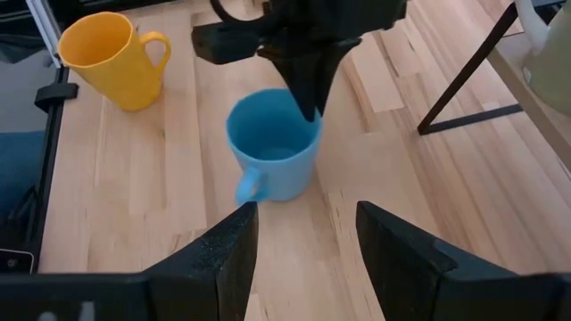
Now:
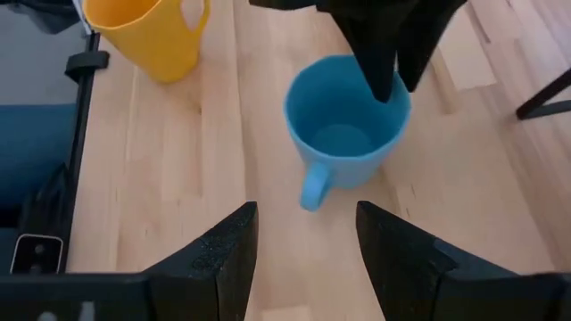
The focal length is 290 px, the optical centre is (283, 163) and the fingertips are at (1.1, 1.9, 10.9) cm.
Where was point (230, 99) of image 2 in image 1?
[191, 124]
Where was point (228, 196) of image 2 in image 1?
[190, 207]
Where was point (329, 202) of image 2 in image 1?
[274, 207]
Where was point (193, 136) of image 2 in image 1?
[157, 157]
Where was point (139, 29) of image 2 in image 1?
[108, 68]
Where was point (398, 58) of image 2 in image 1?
[316, 91]
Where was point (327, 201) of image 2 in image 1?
[273, 206]
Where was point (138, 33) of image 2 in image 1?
[108, 70]
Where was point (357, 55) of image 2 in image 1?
[290, 88]
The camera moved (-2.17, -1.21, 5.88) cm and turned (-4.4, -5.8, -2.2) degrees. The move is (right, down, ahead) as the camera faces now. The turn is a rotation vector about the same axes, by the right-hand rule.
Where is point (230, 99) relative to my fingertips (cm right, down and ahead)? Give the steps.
In image 1: (191, 124)
Lens distortion: small
Without the rotation = (191, 124) rotated by (4.4, 5.8, 2.2) degrees = (223, 99)
Disparity in x = 223 − 230 = -7 px, too small to triangulate
Estimated depth ≈ 34.0 cm
Right of the camera = (x − centre x) × depth / focal length = (230 − 283) × 34.0 / 290 = -6.2 cm
Down from the camera = (y − centre y) × depth / focal length = (99 − 163) × 34.0 / 290 = -7.5 cm
From the fingertips = (right, down, depth) − fingertips = (-6.2, -7.5, 34.0) − (1.1, 1.9, 10.9) = (-7.3, -9.4, 23.1) cm
Between the fingers? no
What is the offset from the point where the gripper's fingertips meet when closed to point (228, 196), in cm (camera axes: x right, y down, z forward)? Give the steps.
In image 1: (190, 207)
Lens distortion: small
Without the rotation = (190, 207) rotated by (4.4, 5.8, 2.2) degrees = (221, 181)
Disparity in y = 181 − 196 = -15 px
Pixels from centre = 181 − 163 = 18 px
Depth = (focal length × move down − pixels from centre × move ahead) / disparity = (290 × (-1.21) − 18 × 5.88) / (-15) = (-350.9 − 105.84) / (-15) = -456.74 / (-15) = 30.4 cm
Right of the camera = (x − centre x) × depth / focal length = (228 − 283) × 30.4 / 290 = -5.8 cm
Down from the camera = (y − centre y) × depth / focal length = (196 − 163) × 30.4 / 290 = 3.5 cm
From the fingertips = (right, down, depth) − fingertips = (-5.8, 3.5, 30.4) − (1.1, 1.9, 10.9) = (-6.9, 1.6, 19.5) cm
Between the fingers? no
